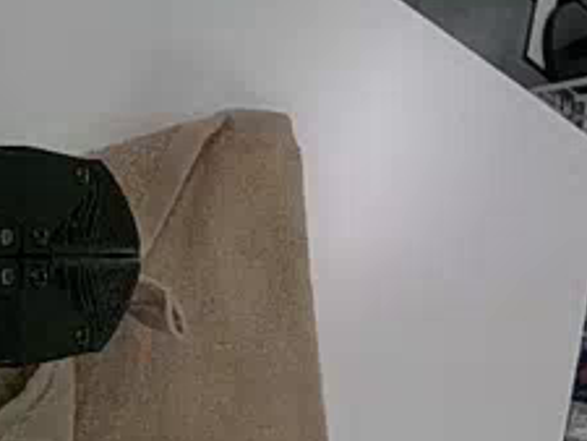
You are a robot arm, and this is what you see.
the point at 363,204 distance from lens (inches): 15
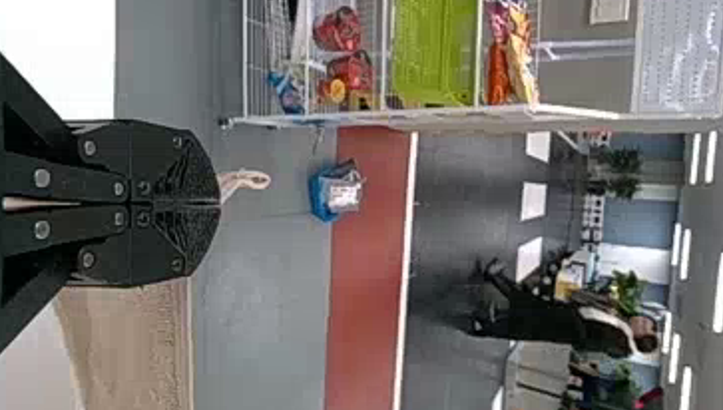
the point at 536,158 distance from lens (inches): 261
